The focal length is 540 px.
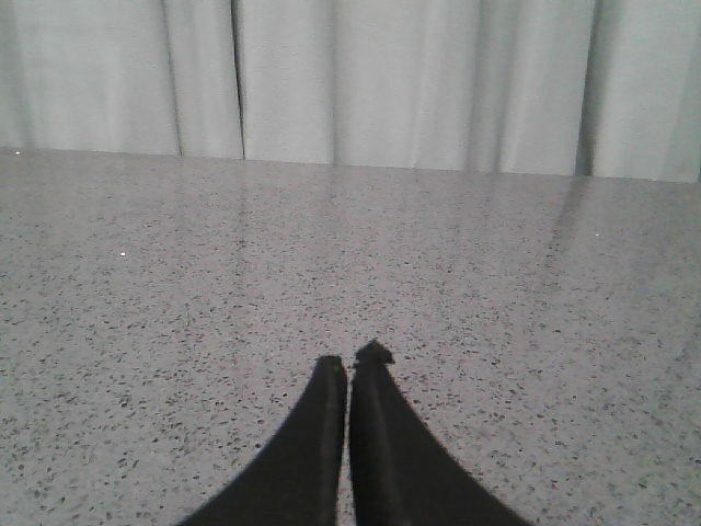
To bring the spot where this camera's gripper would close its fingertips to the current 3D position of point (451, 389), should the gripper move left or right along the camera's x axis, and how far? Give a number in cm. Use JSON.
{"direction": "right", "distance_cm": 4.9}

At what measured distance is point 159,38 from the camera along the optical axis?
1.895 feet

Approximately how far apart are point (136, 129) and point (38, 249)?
0.860 ft

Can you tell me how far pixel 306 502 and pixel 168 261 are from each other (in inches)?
13.16

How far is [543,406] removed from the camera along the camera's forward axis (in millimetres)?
256

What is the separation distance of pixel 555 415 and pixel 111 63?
0.554 metres

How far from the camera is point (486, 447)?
0.230 meters

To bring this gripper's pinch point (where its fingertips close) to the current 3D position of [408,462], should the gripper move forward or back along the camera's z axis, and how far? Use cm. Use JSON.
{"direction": "back", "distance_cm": 4.1}

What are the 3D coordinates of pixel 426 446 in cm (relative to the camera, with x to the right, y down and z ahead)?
(1.1, 3.0, 8.0)

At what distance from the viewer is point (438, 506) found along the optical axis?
0.213 ft

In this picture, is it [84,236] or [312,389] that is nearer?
[312,389]

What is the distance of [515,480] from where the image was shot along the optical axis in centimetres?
21.4

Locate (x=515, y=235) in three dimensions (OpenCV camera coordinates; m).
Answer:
(0.140, -0.005, 0.461)

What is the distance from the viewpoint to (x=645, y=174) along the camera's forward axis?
0.657 metres

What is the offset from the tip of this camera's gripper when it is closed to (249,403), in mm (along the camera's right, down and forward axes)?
(-46, 41, 130)

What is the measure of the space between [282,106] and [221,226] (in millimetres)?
218

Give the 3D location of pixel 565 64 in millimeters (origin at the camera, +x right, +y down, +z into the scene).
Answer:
(239, -197, 608)

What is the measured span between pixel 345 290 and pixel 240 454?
148 millimetres

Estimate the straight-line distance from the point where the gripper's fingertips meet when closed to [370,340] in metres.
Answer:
0.184

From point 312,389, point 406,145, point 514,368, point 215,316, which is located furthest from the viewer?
point 406,145

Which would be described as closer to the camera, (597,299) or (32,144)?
(597,299)

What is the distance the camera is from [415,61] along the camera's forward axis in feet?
1.955

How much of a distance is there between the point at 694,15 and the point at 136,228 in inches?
23.81

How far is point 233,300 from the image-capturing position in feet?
1.084

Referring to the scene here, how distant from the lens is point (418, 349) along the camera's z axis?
294 mm

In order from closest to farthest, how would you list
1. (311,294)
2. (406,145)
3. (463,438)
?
1. (463,438)
2. (311,294)
3. (406,145)

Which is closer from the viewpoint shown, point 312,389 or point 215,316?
point 312,389
